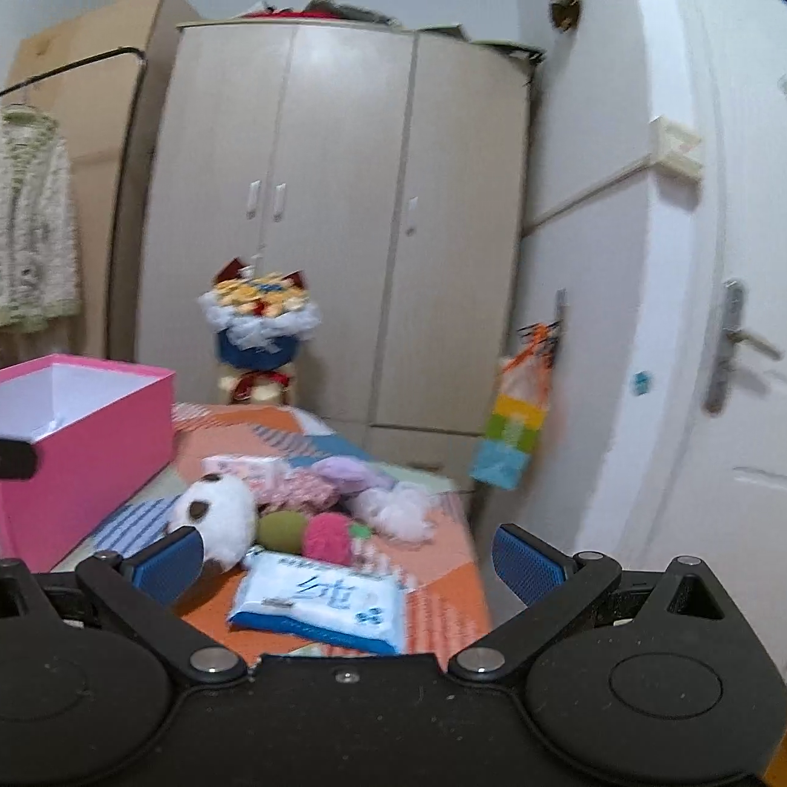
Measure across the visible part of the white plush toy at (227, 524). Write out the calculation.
Actual span ~ 6.9 cm
Edges: (186, 491), (252, 544)
Span in the image = sqrt((252 - 186)**2 + (544 - 491)**2) = 85 px
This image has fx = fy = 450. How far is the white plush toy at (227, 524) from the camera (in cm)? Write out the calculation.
Distance from the camera = focal length * actual span / span in the image = 450 * 6.9 / 85 = 36.5 cm
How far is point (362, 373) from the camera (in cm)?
125.6
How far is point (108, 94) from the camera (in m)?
1.052
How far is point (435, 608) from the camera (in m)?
0.346
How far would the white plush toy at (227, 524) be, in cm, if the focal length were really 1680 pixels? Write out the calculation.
Distance from the camera = focal length * actual span / span in the image = 1680 * 6.9 / 85 = 136.4 cm
